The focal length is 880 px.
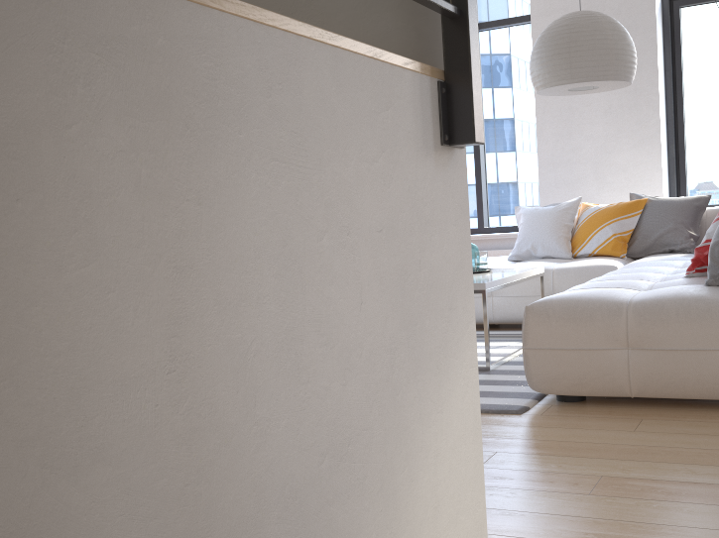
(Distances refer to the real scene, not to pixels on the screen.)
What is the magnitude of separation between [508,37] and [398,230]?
6.95 meters

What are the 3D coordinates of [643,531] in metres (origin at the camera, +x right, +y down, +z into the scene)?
(0.68, 0.63, 2.09)

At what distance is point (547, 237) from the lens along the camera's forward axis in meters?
6.24

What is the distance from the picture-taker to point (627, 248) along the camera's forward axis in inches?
236

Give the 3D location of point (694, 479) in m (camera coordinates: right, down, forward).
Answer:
(0.94, 0.59, 2.46)

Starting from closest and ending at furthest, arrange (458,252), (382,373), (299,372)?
(299,372), (382,373), (458,252)

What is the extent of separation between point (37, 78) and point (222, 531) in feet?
1.74

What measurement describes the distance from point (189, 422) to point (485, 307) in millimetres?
3446

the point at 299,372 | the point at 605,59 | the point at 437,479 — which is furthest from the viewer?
the point at 605,59

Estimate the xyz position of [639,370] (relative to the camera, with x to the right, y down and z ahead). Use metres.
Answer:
(1.06, 0.38, 3.32)

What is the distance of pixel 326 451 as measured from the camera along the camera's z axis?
3.98 ft

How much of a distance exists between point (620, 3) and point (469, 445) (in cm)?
618

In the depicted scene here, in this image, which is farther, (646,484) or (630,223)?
(630,223)

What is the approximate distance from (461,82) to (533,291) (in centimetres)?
417

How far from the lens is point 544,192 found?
746 cm

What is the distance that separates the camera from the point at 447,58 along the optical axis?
166 centimetres

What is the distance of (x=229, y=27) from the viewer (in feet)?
3.42

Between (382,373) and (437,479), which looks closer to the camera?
(382,373)

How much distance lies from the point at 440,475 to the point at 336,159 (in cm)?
64

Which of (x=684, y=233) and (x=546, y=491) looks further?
(x=684, y=233)

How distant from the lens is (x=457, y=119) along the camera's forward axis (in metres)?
1.66

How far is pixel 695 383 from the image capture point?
10.6 ft

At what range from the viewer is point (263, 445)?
3.52 ft
